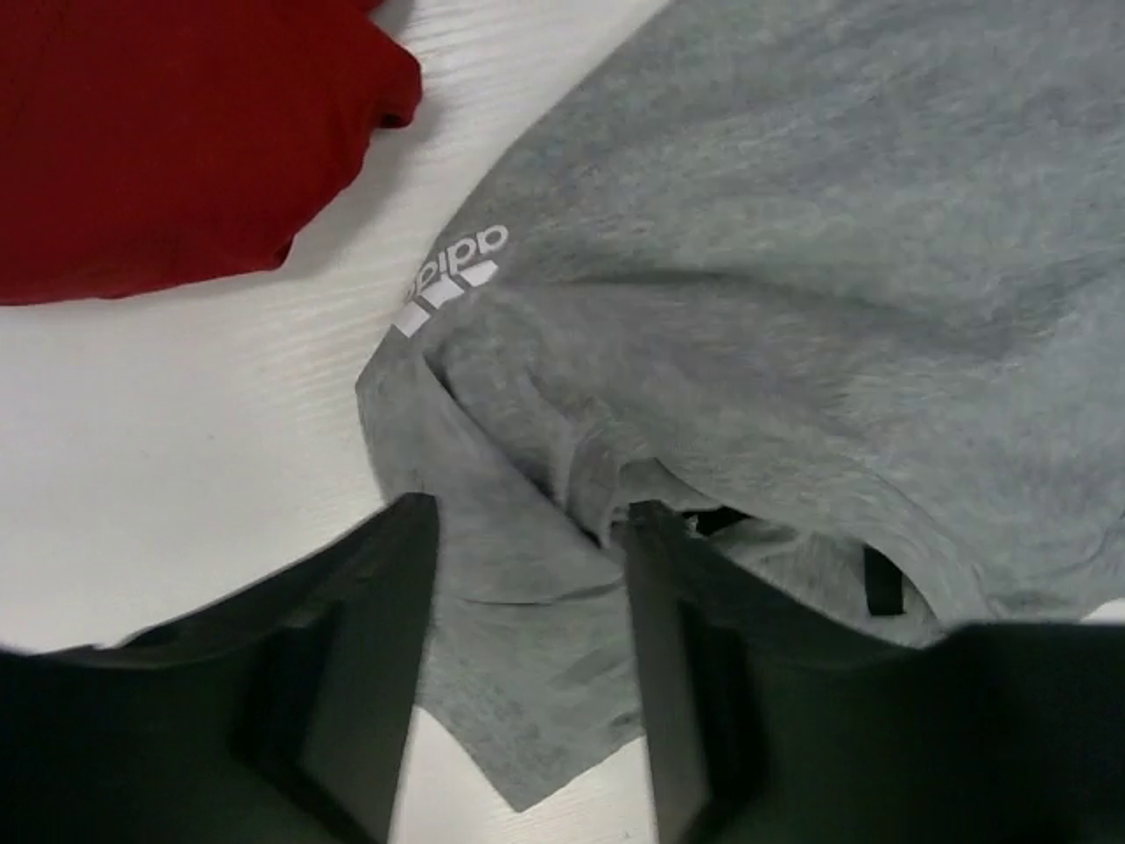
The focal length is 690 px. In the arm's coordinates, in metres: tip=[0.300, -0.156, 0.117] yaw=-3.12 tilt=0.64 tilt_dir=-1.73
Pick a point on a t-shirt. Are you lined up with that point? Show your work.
T-shirt: at (791, 276)
Spot straight below the gripper: (507, 424)
Gap right in the picture ≈ 0.092 m
Gap up in the picture ≈ 0.047 m
Picture right, in the arm's axes = (cos(yaw), sin(yaw)) = (cos(-3.12), sin(-3.12)) = (-1.000, -0.022)
Picture up, in the arm's axes = (-sin(yaw), cos(yaw)) = (0.022, -1.000)
Move = gap right × picture right + gap up × picture up = 0.092 × (-1.000, -0.022) + 0.047 × (0.022, -1.000) = (-0.091, -0.049) m
Goal = tip + move = (0.300, -0.156) + (-0.091, -0.049) = (0.209, -0.205) m
Distance to move = √((-0.091)² + (-0.049)²) = 0.103 m
Lined up (within 0.02 m)? 0.103 ≥ 0.02, so no
